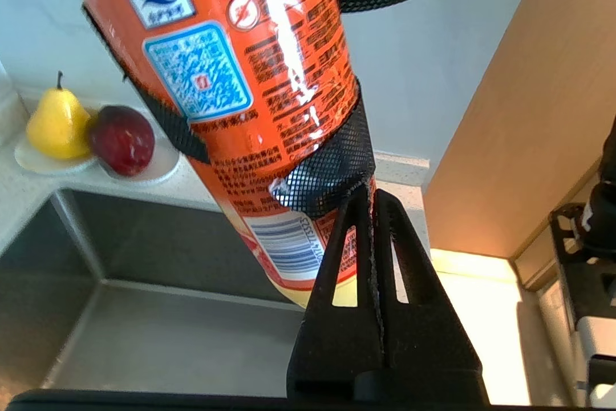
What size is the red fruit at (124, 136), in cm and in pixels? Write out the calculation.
Real size ~ 7.6 cm
Edges: (106, 164), (140, 113)
Size in the image = sqrt((140 - 106)**2 + (164 - 113)**2) = 61 px
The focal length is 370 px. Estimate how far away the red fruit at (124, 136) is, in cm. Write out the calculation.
Depth = focal length * real size / size in the image = 370 * 7.6 / 61 = 46.1 cm
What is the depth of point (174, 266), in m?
0.551
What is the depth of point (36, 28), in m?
0.421
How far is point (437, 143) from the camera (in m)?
0.525
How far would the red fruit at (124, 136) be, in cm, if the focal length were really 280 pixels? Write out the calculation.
Depth = focal length * real size / size in the image = 280 * 7.6 / 61 = 34.9 cm
